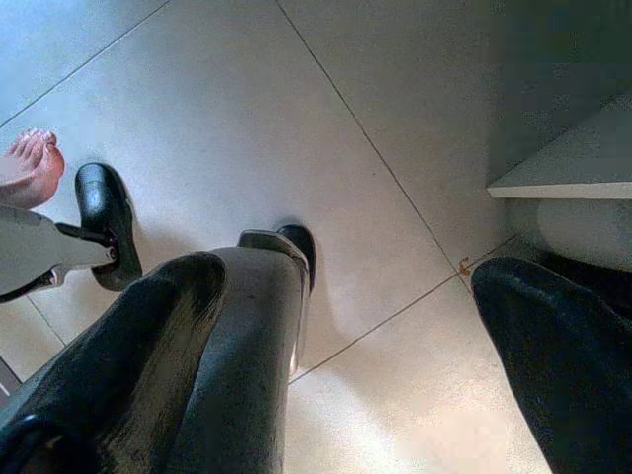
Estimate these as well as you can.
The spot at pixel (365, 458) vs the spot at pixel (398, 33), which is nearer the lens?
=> the spot at pixel (398, 33)
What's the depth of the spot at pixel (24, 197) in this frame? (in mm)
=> 391 mm
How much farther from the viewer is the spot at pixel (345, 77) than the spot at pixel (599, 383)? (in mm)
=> 488 mm
